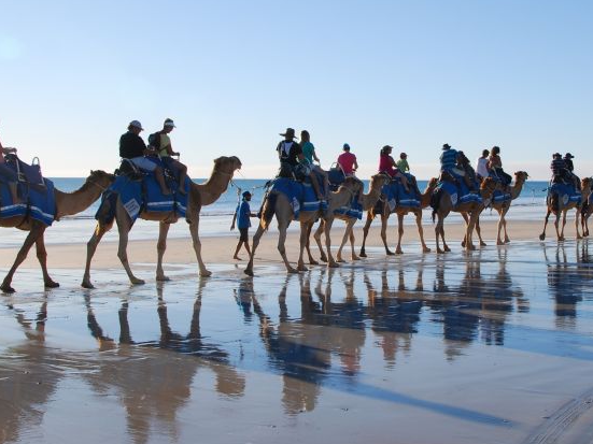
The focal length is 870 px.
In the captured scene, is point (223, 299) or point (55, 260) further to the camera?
point (55, 260)

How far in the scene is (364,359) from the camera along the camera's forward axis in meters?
8.40

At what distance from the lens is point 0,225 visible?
46.8ft

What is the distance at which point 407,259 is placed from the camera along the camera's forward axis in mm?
19770

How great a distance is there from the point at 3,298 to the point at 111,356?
5268mm

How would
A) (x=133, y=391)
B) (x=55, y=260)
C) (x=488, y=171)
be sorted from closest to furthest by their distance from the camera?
(x=133, y=391), (x=55, y=260), (x=488, y=171)

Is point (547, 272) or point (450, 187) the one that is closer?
point (547, 272)

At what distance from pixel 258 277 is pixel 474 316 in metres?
5.79

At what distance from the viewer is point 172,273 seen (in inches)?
671

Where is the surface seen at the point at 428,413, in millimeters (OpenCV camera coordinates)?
(980, 1414, 6413)

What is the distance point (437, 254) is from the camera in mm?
20820

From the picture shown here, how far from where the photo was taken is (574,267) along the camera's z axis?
56.9 feet

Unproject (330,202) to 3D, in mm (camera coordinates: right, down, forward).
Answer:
(729, -408, 18229)

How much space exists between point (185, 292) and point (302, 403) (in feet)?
24.1

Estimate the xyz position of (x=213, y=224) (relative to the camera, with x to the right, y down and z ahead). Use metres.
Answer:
(-3.84, 0.09, 40.96)

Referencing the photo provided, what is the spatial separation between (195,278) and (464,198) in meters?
9.28

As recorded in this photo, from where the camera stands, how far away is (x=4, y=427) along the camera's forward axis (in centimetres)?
632

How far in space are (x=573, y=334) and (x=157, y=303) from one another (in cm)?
594

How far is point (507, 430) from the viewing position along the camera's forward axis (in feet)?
19.5

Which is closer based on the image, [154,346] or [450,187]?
[154,346]

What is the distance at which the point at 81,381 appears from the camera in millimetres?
7690

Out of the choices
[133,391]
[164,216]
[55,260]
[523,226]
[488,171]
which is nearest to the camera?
[133,391]

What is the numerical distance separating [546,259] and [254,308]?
9.54 meters
